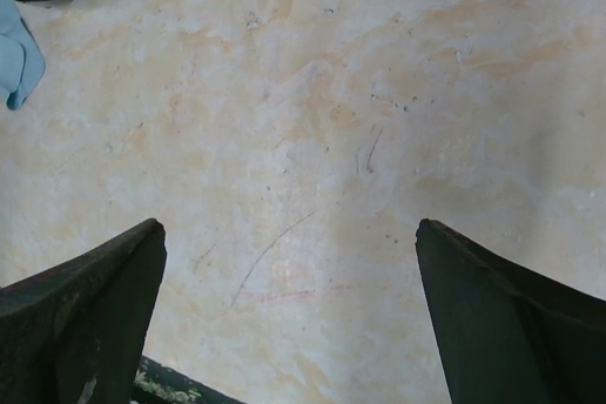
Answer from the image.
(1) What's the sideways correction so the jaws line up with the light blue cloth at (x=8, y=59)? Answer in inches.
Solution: Close to 11.2 inches left.
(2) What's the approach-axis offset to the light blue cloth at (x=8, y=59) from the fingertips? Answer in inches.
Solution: Roughly 11.2 inches.
